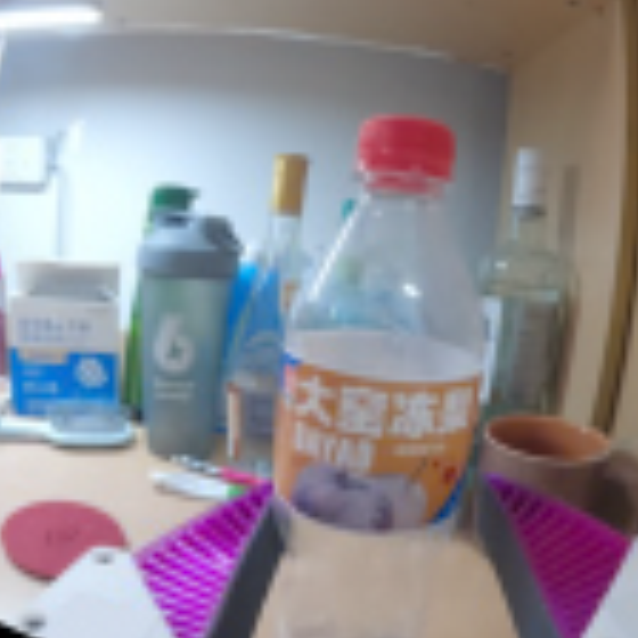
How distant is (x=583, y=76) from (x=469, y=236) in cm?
34.6

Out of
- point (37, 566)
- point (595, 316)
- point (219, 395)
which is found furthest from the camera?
point (219, 395)

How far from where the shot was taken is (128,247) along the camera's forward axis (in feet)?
2.348

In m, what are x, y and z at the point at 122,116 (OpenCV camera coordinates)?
(-0.310, -0.300, 0.675)

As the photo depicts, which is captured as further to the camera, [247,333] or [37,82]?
[37,82]

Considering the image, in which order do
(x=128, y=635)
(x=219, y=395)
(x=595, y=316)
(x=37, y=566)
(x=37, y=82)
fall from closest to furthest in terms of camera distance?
(x=128, y=635) < (x=37, y=566) < (x=595, y=316) < (x=219, y=395) < (x=37, y=82)

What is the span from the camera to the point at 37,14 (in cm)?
37.9

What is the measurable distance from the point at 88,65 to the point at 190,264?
1.655 ft

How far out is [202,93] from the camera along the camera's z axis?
2.203ft

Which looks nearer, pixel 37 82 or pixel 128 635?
pixel 128 635

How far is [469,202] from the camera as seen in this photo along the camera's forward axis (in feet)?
2.304

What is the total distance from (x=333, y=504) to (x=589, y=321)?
0.341m

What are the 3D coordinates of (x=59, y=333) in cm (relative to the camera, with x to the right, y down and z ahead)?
(-27.2, 1.8, 46.9)

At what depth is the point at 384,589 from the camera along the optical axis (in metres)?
0.138

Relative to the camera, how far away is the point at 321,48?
658 mm

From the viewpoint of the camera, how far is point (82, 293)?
0.484 m

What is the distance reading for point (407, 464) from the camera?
0.128m

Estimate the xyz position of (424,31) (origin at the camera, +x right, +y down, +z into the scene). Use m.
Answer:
(0.112, -0.327, 0.490)

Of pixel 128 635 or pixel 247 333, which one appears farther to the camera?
pixel 247 333

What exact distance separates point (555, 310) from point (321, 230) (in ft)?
1.263

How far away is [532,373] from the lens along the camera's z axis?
420mm

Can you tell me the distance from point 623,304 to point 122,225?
66.7 centimetres

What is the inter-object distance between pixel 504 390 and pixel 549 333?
0.067m
